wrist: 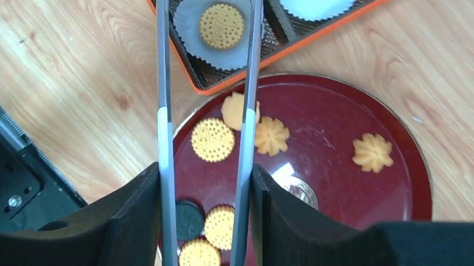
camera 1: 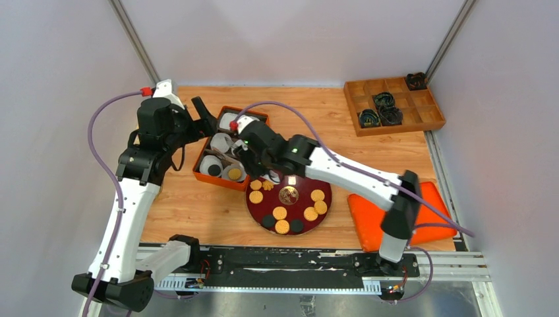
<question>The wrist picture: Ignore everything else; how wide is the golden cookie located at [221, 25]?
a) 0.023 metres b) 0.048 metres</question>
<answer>b)</answer>
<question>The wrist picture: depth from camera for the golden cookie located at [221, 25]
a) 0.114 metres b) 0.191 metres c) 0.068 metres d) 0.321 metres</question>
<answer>d)</answer>
